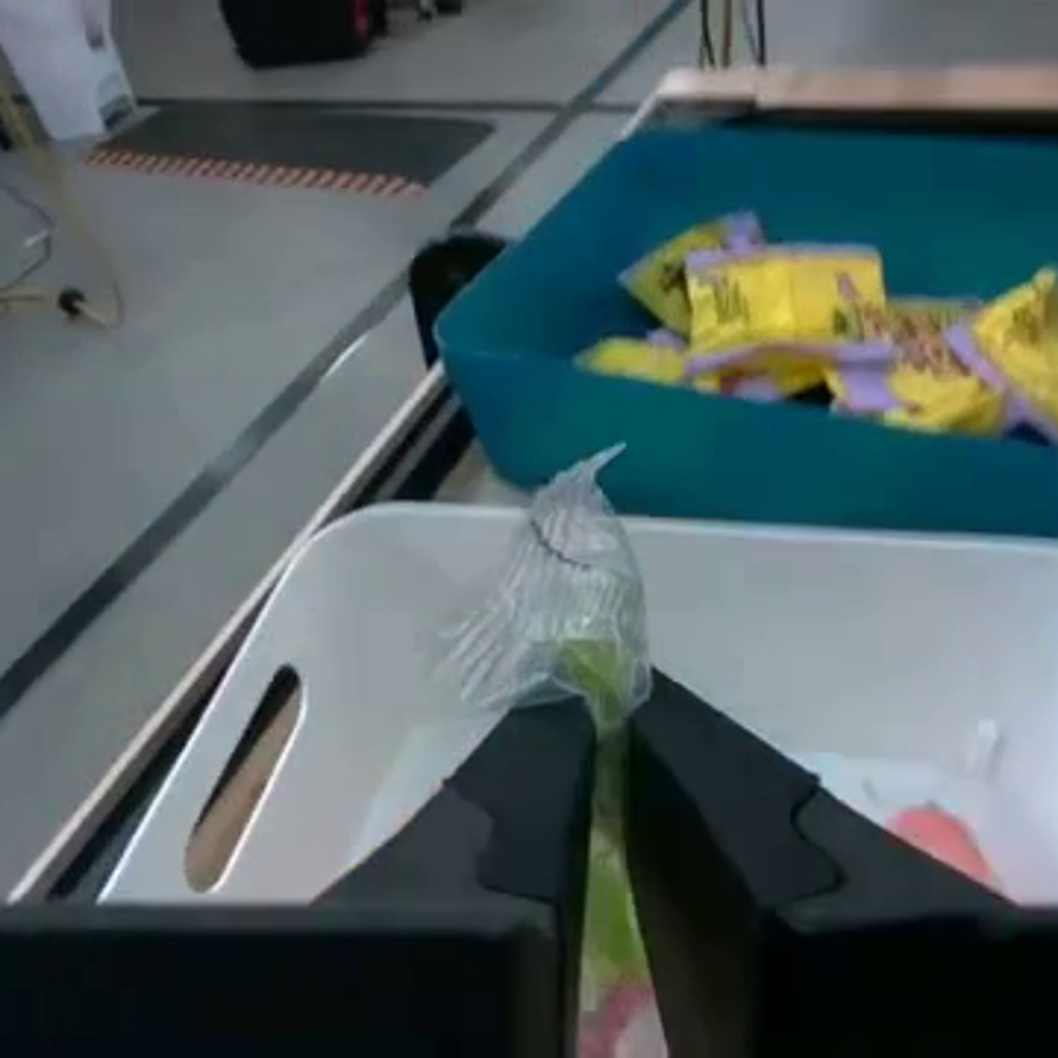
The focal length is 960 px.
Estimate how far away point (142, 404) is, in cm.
214.5
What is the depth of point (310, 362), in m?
2.155
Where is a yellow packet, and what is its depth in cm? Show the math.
Position in the image: (780, 292)
Opposite edges: (693, 302), (883, 289)
Span in pixels = √((883 − 693)² + (302 − 289)²) = 190 px
Physical span ≈ 7.6 cm
Distance from the camera = focal length × physical span / span in pixels = 960 × 7.6 / 190 = 38.4 cm
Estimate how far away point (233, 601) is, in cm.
165.5
